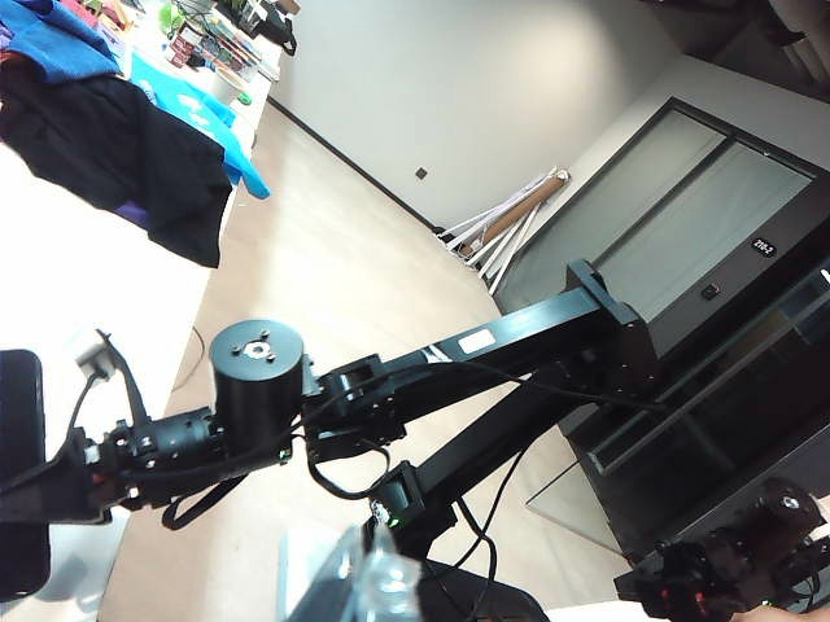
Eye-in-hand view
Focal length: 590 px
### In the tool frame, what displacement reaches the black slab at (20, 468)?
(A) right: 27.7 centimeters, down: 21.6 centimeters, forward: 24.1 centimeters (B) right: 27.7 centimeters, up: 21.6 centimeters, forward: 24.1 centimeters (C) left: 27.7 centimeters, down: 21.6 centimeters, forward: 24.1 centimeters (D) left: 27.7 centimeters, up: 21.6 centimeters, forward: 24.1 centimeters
(C) left: 27.7 centimeters, down: 21.6 centimeters, forward: 24.1 centimeters

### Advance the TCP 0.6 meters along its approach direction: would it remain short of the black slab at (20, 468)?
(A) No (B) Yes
(A) No

